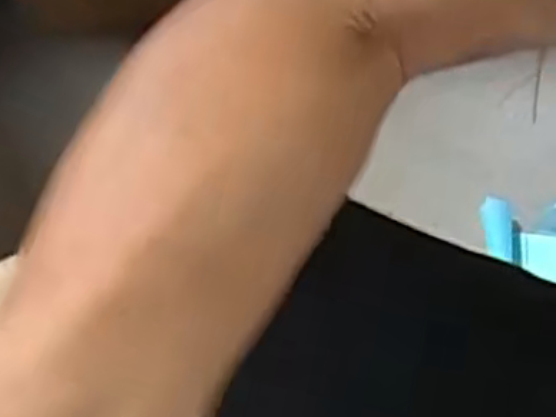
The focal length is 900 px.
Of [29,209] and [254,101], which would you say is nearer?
[254,101]

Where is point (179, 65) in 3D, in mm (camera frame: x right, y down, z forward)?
(-29, -42, 266)

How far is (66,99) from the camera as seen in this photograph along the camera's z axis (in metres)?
1.068

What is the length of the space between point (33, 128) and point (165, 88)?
83.6 cm

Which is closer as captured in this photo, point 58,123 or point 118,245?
point 118,245

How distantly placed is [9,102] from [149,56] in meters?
0.826

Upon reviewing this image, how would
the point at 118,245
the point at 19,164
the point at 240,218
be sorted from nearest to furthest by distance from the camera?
1. the point at 118,245
2. the point at 240,218
3. the point at 19,164

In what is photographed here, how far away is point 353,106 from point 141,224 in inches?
3.64

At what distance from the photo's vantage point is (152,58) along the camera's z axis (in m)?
0.268

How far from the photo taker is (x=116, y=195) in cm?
23.8

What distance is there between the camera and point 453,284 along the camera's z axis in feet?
1.437

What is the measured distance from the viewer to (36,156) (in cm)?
106.0

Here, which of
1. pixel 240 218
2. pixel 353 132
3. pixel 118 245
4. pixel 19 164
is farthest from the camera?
pixel 19 164

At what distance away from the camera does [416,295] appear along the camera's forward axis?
17.37 inches

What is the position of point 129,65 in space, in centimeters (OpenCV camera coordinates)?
(-4.4, -4.3, 26.8)

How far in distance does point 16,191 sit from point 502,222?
560 millimetres

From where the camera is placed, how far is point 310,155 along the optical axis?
28.7 centimetres

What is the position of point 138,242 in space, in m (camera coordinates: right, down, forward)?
(-0.036, 0.009, 0.235)

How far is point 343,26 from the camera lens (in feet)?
0.939

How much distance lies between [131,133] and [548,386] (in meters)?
0.282

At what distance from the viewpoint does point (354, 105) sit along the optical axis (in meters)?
0.296

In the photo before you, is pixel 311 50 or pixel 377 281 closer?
pixel 311 50

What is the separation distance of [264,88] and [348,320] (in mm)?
198
